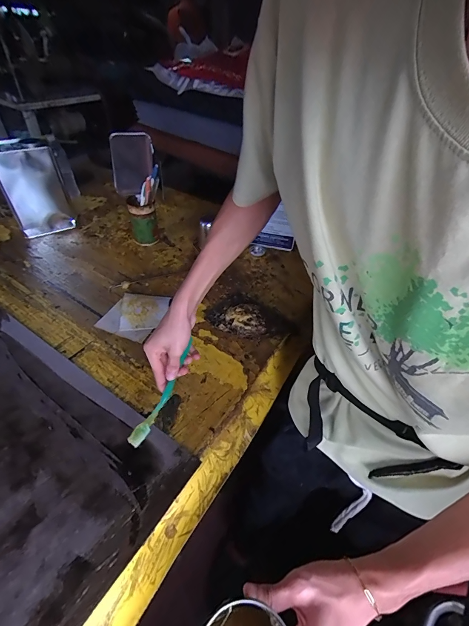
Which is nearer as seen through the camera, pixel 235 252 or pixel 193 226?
pixel 235 252

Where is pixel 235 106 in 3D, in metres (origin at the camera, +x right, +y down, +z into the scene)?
(0.003, -1.015, 1.486)

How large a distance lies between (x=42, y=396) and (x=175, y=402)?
231 mm

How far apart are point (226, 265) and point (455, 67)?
35.6 cm

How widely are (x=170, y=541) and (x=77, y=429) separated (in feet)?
0.71

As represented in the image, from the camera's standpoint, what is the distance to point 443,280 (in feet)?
0.59

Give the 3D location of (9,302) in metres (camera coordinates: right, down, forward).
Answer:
(-0.515, -0.024, 0.692)

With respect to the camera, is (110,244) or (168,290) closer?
(168,290)

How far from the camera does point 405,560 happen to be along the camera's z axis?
0.896ft

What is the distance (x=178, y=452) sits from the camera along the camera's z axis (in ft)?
1.53

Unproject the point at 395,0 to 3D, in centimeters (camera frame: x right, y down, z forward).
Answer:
(8.1, -15.8, 15.3)

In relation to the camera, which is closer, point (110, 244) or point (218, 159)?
point (110, 244)

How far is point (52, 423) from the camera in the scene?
490 millimetres

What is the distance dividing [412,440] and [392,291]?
10.50 inches

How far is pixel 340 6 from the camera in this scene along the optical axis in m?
0.17

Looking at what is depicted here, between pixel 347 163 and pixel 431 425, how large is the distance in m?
0.23

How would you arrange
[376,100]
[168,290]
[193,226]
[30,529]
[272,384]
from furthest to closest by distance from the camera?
[193,226] > [168,290] > [272,384] > [30,529] > [376,100]

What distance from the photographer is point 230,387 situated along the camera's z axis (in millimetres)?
555

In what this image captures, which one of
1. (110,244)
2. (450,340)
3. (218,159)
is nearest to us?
(450,340)

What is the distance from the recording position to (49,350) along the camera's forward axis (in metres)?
0.59

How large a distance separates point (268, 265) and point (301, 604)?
69.8cm

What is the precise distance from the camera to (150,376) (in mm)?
564

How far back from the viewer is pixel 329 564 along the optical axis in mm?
284
